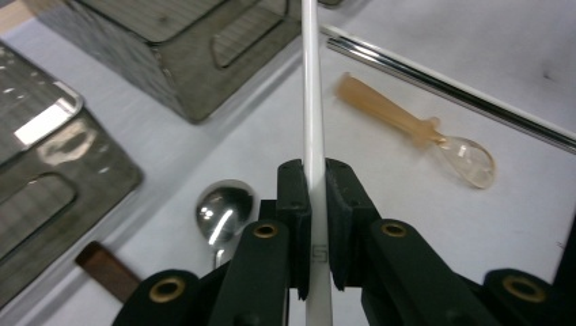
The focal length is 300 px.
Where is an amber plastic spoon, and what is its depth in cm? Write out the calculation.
Location: (413, 125)
Endpoints: (342, 77), (494, 176)
Span in the image = sqrt((494 - 342)^2 + (176 - 77)^2) = 181 px
Physical span: about 12.7 cm
Depth = focal length * physical span / span in the image = 300 * 12.7 / 181 = 21.0 cm
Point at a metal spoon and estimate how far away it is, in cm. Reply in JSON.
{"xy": [224, 209], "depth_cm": 18.9}
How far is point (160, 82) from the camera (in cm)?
20.5
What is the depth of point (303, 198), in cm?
8.2
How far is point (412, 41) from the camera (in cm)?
27.1
